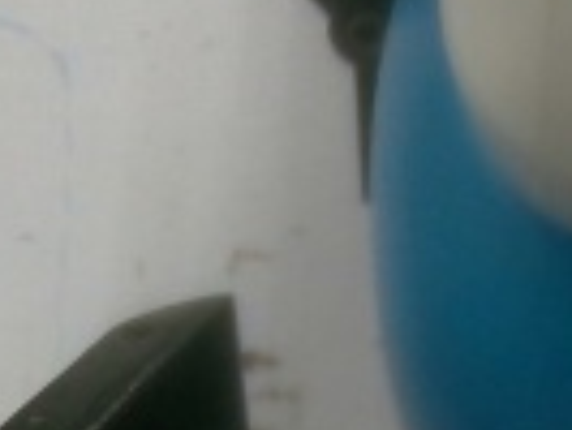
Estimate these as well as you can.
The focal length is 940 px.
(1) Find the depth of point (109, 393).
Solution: About 0.085 metres.
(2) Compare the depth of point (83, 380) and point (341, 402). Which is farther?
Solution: Point (341, 402).
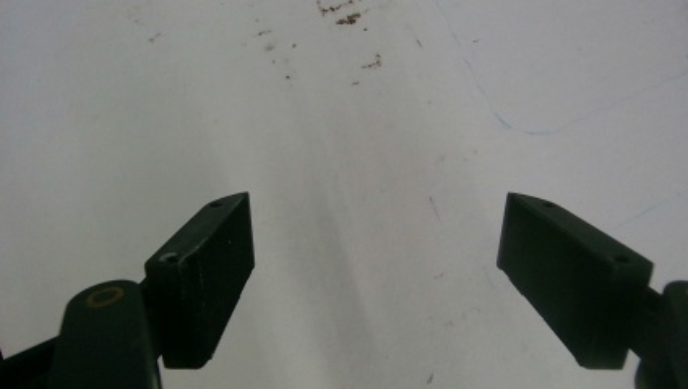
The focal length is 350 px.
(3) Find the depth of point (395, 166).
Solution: About 0.212 metres.
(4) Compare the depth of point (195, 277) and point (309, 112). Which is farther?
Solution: Point (309, 112).
